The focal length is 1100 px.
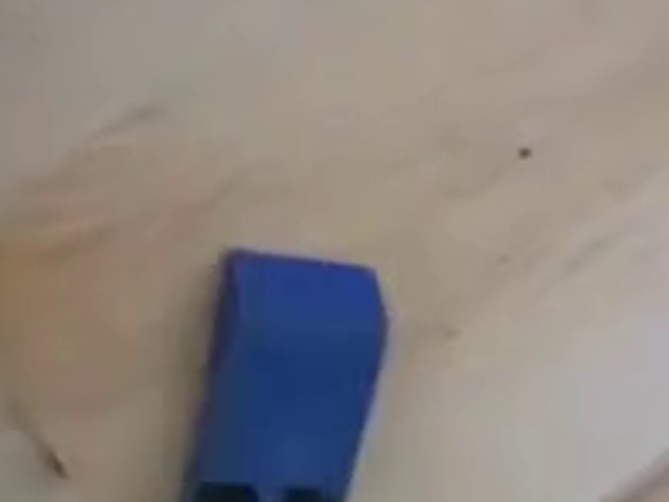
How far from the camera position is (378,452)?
0.15 meters

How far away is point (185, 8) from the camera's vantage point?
0.384 feet

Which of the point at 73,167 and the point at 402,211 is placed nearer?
the point at 73,167

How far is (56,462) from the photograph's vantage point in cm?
12.3

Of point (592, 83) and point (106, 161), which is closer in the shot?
point (106, 161)

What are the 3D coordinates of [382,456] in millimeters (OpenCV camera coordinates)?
(6, 27, 147)

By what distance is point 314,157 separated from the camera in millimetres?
130

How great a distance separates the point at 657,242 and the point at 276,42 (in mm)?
67

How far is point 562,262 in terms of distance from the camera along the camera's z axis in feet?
0.50

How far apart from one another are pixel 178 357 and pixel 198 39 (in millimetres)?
36

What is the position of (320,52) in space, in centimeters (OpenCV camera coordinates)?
(-0.2, -2.2, 12.7)

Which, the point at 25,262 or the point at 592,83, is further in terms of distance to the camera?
the point at 592,83

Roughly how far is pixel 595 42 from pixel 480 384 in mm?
46

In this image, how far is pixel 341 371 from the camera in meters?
0.13

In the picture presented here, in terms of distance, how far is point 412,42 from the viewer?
132 mm

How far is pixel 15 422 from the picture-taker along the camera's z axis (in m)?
0.12

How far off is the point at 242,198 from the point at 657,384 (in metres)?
0.08

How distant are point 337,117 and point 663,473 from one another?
8.5cm

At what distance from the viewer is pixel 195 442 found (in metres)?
0.13

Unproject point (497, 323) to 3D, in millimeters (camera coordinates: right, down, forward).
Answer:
(21, 10, 151)

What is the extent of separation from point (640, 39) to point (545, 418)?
5.3cm
